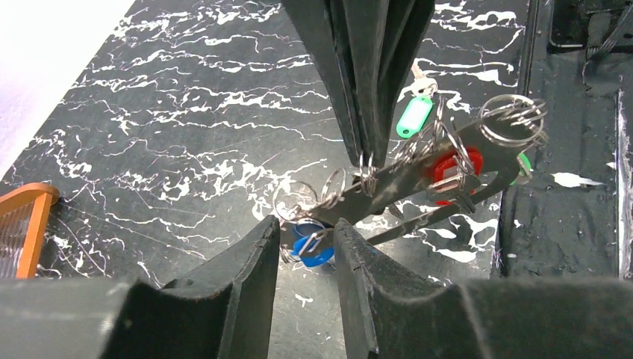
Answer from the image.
The silver key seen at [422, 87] is out of line with the gripper, and to fix that it must be moved in the image to the left.
the way the green key tag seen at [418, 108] has to move sideways to be horizontally centred in the shot: left.
